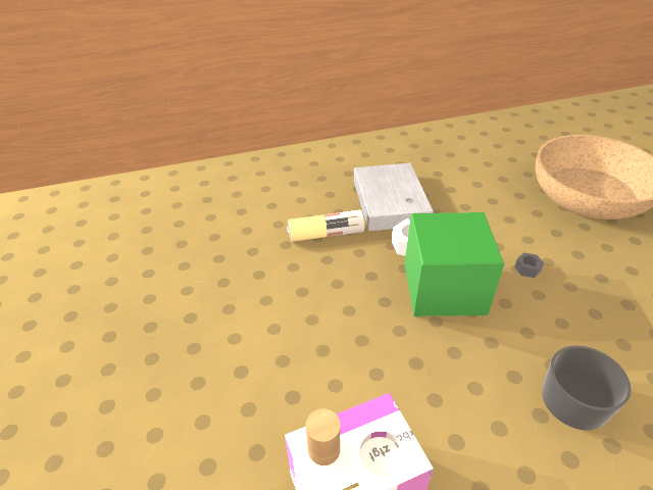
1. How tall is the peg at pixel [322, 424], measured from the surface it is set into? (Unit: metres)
0.03 meters
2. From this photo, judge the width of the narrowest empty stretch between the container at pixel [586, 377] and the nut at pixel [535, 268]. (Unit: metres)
0.09 meters
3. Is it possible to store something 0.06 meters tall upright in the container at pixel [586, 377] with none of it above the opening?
No
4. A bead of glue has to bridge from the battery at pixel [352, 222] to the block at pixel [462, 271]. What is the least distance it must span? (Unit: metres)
0.05 meters
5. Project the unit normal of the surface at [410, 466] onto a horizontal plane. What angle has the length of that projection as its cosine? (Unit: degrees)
90°
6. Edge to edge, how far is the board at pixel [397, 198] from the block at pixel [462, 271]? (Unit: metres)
0.05 meters
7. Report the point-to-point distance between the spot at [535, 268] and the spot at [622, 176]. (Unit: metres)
0.20 meters
